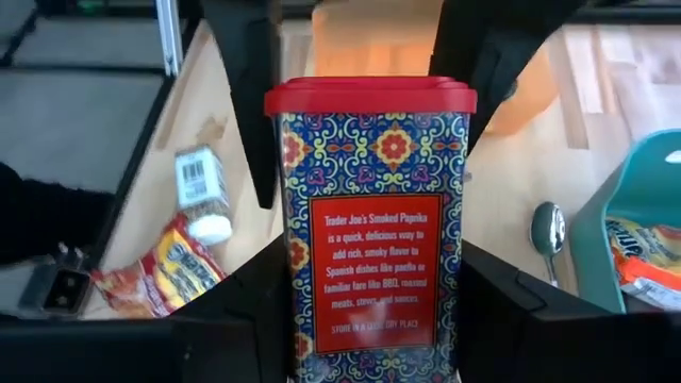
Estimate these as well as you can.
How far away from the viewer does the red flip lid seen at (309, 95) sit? 2.8 in
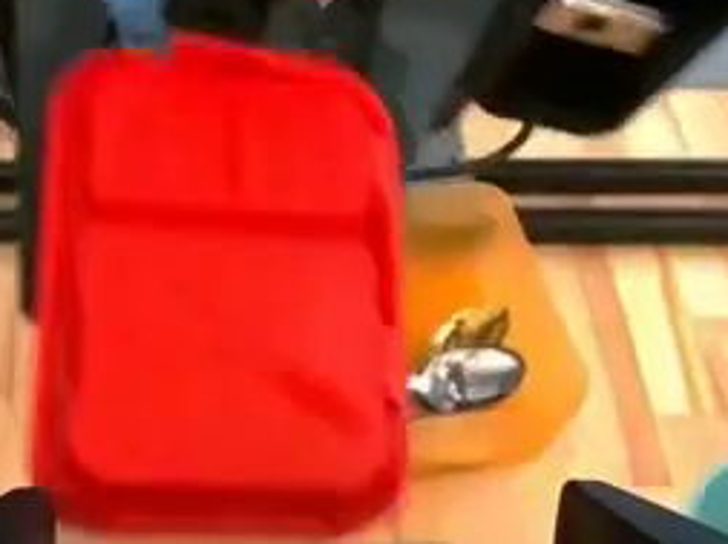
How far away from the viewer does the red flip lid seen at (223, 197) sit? 4.7 in
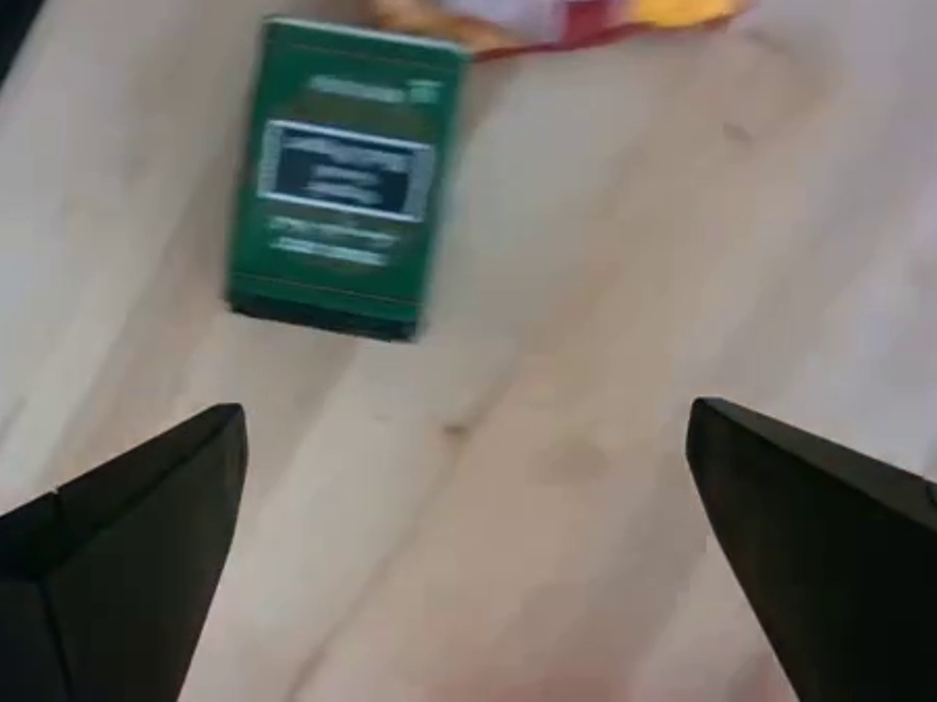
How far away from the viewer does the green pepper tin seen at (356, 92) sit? 7.2 in
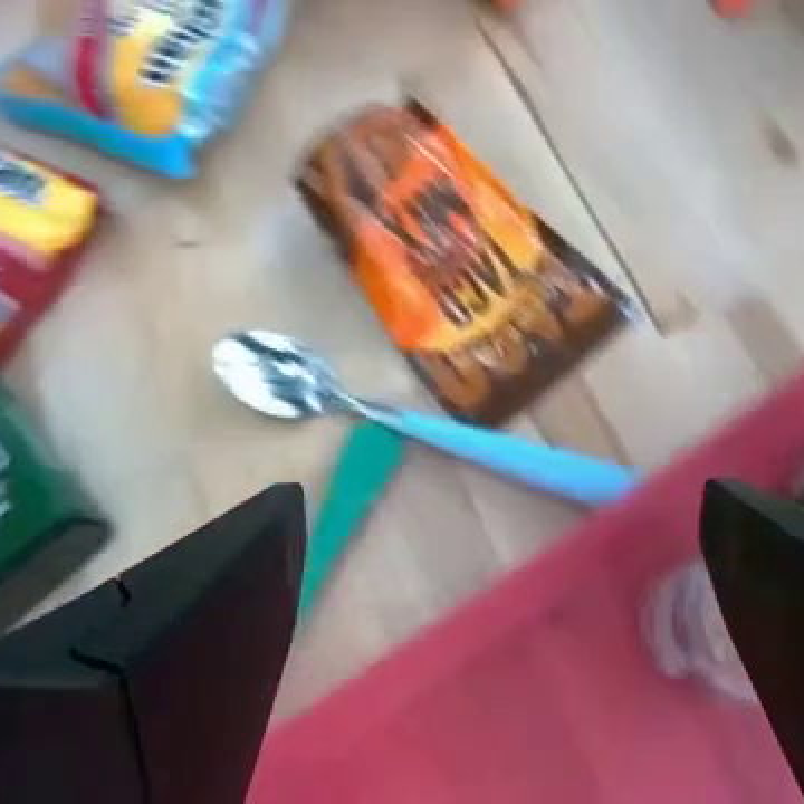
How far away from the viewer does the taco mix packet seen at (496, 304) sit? 10.6 in
